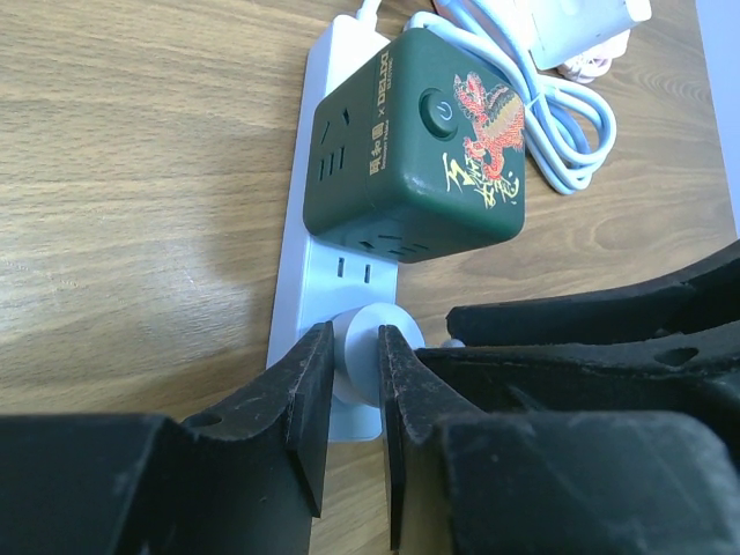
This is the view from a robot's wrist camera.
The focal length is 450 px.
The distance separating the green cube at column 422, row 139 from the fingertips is 65 millimetres.
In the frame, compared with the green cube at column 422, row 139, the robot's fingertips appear lower.
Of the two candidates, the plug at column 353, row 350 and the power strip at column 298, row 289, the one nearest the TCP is the plug.
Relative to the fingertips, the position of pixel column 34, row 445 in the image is lower.
